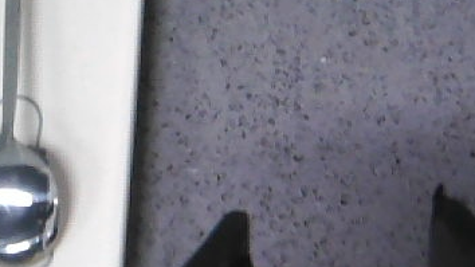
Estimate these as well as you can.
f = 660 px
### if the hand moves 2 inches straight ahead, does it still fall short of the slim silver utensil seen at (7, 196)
yes

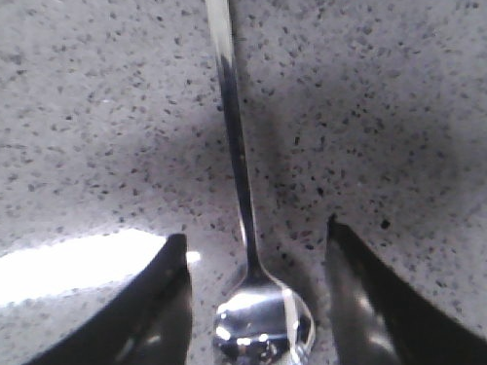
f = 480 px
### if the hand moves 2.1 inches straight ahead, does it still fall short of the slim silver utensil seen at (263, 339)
no

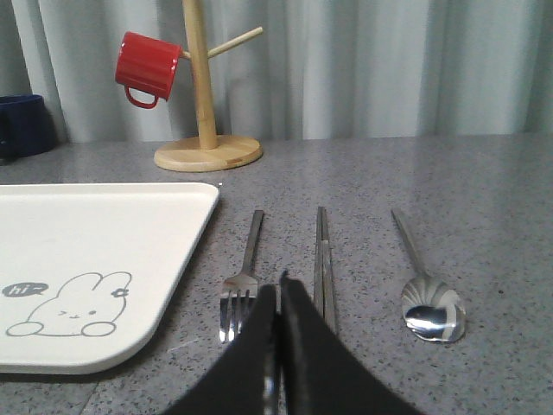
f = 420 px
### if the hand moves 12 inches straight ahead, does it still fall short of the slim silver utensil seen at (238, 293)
no

